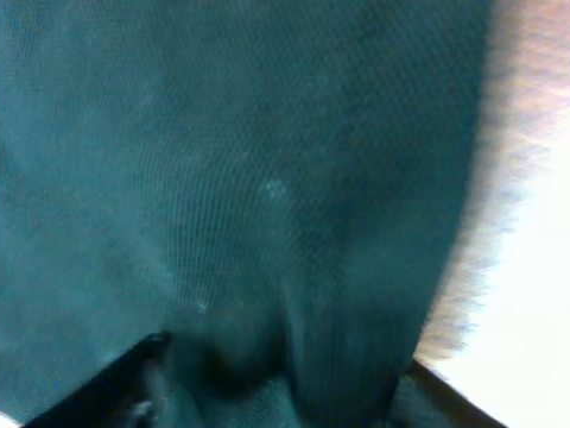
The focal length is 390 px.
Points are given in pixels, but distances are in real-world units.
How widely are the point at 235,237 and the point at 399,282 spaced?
41mm

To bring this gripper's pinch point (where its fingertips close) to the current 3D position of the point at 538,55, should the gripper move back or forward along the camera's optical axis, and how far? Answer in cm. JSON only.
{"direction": "back", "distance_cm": 2.4}

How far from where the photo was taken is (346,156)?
84 millimetres

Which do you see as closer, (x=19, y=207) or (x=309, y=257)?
(x=309, y=257)

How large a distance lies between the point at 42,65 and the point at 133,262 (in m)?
0.059

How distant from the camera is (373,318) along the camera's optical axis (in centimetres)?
9.5

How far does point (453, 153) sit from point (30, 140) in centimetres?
11.3

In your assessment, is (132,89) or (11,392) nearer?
(132,89)

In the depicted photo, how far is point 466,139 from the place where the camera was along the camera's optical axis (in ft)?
0.259

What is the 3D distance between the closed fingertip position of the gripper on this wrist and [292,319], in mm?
11

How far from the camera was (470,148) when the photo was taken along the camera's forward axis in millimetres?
79

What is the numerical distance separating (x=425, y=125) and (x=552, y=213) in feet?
0.100

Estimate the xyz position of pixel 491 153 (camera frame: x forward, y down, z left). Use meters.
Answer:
(0.078, -0.012, -0.041)

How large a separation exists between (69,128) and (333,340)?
9.2cm

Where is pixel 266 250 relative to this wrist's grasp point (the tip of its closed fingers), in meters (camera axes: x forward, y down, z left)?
(0.002, -0.025, 0.000)

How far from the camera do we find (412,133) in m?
0.080

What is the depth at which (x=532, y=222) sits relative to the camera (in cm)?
8.0

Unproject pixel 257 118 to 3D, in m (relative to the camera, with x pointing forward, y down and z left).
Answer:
(0.087, -0.022, 0.006)

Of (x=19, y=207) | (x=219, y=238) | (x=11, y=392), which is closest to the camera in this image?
(x=219, y=238)

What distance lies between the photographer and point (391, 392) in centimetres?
8.0

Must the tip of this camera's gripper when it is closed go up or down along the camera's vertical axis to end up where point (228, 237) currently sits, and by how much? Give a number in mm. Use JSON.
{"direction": "up", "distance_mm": 29}

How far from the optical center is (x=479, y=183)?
3.18 inches

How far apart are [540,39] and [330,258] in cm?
5.9

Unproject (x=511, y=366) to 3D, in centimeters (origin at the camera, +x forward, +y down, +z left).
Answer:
(9.1, 3.5, -5.2)

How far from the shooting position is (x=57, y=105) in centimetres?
10.3

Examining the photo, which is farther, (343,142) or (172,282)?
(172,282)

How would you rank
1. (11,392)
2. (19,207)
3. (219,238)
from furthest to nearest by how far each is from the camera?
(11,392), (19,207), (219,238)
